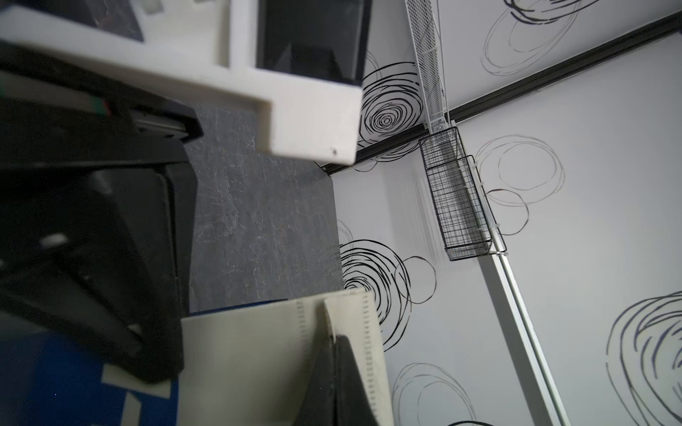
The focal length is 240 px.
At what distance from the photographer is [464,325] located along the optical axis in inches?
23.70

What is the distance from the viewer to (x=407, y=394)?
61.0 centimetres

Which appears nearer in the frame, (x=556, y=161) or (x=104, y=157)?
(x=104, y=157)

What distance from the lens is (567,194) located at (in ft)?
1.897

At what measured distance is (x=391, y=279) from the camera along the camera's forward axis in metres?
0.713

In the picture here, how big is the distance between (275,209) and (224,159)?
13.9 cm

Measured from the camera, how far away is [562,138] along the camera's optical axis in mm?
616

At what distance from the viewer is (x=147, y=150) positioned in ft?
0.264

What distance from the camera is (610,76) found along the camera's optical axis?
0.605 metres

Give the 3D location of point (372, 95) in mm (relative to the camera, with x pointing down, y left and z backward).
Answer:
(-299, -103, -655)

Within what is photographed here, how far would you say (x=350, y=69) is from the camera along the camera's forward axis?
0.063m

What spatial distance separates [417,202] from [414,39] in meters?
0.420

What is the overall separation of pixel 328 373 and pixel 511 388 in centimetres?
68.1

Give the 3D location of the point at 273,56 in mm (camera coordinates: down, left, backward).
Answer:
(-37, 16, -61)

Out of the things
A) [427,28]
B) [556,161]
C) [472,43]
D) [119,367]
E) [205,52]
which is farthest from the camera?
[556,161]

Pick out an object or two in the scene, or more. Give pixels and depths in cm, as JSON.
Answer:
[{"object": "bag", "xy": [250, 354], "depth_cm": 9.8}]

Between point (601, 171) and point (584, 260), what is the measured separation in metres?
0.205

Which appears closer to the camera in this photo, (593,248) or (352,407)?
(352,407)
